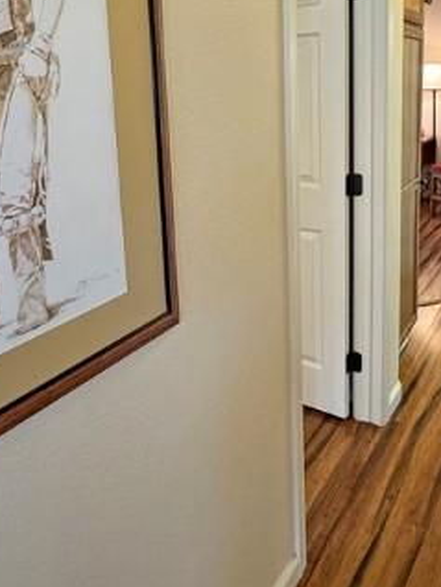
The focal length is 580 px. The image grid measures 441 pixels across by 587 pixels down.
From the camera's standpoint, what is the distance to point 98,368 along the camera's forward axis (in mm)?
988

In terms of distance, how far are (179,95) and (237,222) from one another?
14.3 inches

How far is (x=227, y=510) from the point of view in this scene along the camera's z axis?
59.2 inches

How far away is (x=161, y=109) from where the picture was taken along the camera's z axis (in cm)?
100

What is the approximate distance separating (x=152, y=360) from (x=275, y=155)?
63cm

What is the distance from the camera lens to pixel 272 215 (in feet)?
4.86

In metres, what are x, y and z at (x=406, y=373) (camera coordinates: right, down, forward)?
(0.96, 0.37, 3.07)

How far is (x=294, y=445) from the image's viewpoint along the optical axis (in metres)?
1.83

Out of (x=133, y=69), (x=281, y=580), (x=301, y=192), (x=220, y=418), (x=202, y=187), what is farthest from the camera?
(x=301, y=192)

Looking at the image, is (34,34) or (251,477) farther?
(251,477)

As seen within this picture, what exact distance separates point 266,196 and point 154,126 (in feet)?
1.68

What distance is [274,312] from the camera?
158 cm

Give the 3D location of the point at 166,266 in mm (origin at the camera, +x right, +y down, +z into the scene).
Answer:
(-99, -61, 1100)

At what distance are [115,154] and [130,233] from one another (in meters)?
0.14

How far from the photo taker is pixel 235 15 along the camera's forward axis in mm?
1182

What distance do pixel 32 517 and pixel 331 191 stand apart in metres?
1.78

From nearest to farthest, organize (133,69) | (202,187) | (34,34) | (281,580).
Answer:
(34,34), (133,69), (202,187), (281,580)

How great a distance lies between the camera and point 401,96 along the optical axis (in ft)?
7.89

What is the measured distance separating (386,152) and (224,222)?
125 centimetres

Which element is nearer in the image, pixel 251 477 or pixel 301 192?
pixel 251 477

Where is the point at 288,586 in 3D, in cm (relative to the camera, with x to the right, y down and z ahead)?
(20, 82, 189)

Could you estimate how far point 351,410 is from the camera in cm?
273
